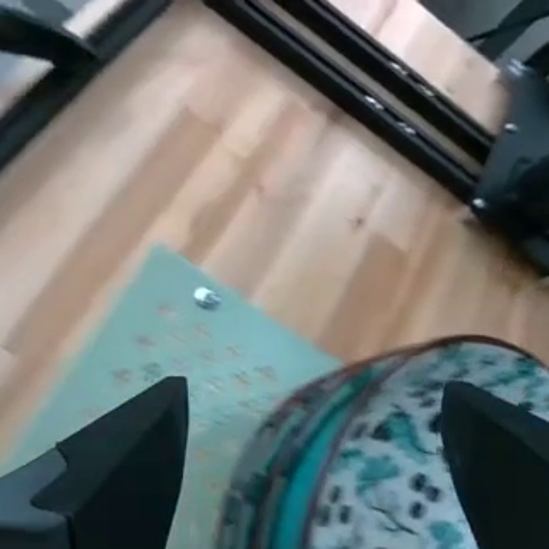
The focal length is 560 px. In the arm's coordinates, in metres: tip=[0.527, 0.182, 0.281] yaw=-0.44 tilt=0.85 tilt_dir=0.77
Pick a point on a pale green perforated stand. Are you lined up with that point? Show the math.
Pale green perforated stand: pixel (247, 361)
Going straight down, the gripper lands at: (192, 482)
Offset right in the image: about 0.019 m
Offset up in the image: about 0.047 m
Image right, in the arm's axes = (cos(yaw), sin(yaw)) = (cos(-0.44), sin(-0.44)) = (0.905, -0.426)
Image up, in the arm's axes = (-sin(yaw), cos(yaw)) = (0.426, 0.905)
Move = offset right * image right + offset up * image up = 0.019 * (0.905, -0.426) + 0.047 * (0.426, 0.905) = (0.037, 0.034) m
Goal = tip + move = (0.527, 0.182) + (0.037, 0.034) = (0.564, 0.216) m
Distance to move = sqrt(0.037^2 + 0.034^2) = 0.050 m
Lined up (within 0.02 m)? 0.050 >= 0.02, so no
